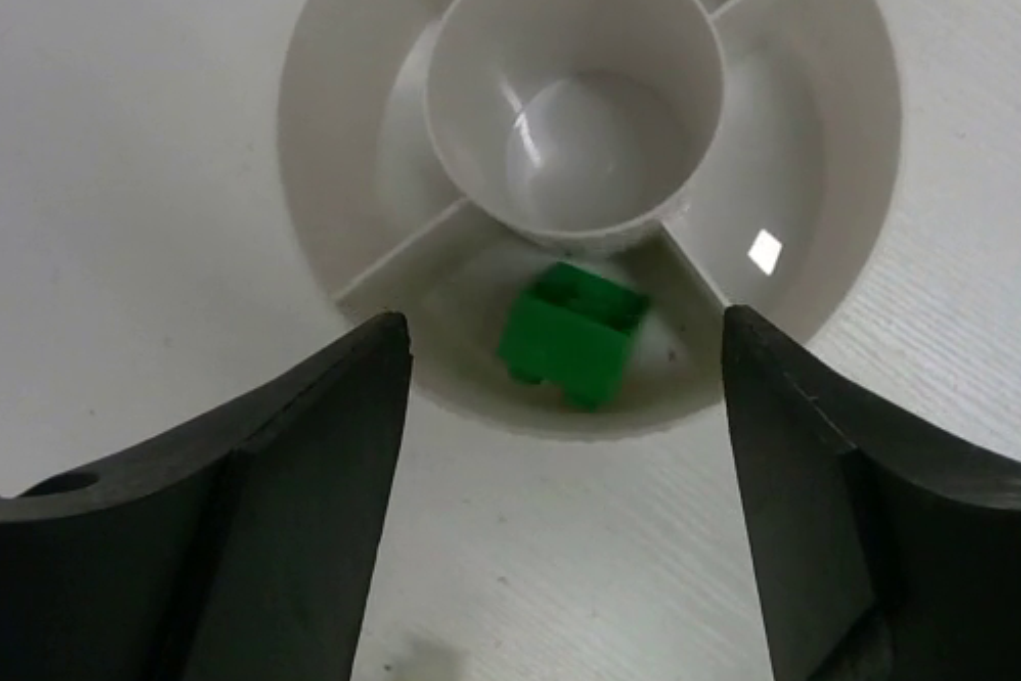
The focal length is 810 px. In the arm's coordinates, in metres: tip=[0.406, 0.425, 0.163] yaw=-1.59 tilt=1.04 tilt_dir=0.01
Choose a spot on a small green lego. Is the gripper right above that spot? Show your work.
Small green lego: at (573, 324)
Going straight down, the gripper lands at: (583, 334)
Error right in the image ~ -0.002 m
Error up in the image ~ 0.003 m
Image right, in the arm's axes = (cos(yaw), sin(yaw)) = (cos(-1.59), sin(-1.59)) = (-0.019, -1.000)
Image up, in the arm's axes = (-sin(yaw), cos(yaw)) = (1.000, -0.019)
Move = error right * image right + error up * image up = -0.002 * (-0.019, -1.000) + 0.003 * (1.000, -0.019) = (0.003, 0.002) m
New position = tip + move = (0.406, 0.425) + (0.003, 0.002) = (0.409, 0.427) m
Length of the move = sqrt(0.003**2 + 0.002**2) = 0.004 m
Lined up (within 0.02 m)? 0.004 < 0.02, so yes
